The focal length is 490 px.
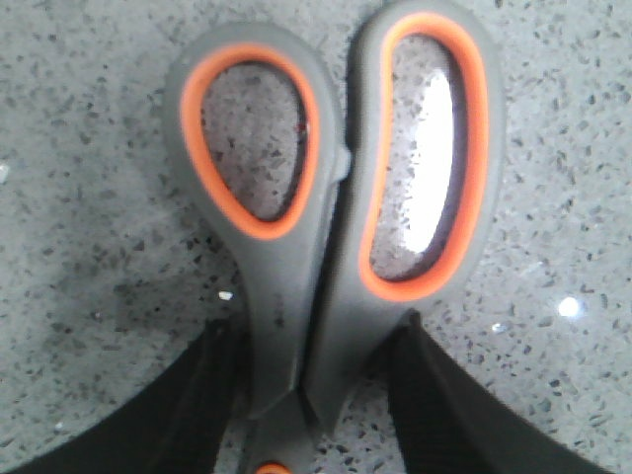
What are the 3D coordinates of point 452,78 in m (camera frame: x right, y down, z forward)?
(0.033, -0.034, 0.118)

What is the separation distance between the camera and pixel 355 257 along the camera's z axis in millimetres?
114

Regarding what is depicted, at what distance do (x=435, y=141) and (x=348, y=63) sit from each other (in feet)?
0.09

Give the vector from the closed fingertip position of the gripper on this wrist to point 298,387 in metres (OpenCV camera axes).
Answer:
(-0.004, 0.009, 0.003)

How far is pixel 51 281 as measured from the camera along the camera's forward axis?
124 millimetres

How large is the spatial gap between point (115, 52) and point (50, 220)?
0.145 ft

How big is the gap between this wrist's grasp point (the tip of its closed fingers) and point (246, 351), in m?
0.02

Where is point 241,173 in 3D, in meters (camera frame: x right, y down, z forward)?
(-0.019, -0.011, 0.121)

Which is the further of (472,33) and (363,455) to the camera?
(363,455)

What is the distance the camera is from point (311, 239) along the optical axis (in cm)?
11.4

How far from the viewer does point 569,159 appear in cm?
12.1

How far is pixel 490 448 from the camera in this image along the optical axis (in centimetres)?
6.8

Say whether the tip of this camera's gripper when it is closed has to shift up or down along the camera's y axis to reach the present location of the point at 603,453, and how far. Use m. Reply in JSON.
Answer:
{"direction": "down", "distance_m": 0.030}

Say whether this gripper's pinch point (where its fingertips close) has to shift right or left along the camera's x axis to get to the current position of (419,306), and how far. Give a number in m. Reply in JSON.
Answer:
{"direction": "right", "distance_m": 0.025}

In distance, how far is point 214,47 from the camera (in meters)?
0.11

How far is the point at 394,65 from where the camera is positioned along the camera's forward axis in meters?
0.12

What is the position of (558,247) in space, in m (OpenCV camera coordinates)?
(0.061, 0.008, 0.123)

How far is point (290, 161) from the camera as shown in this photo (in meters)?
0.12

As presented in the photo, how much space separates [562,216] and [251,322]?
0.267ft

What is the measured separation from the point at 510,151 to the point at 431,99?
0.077 ft

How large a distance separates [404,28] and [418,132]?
0.02 meters

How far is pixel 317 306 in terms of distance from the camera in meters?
0.12

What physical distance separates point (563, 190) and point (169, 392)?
3.98 inches
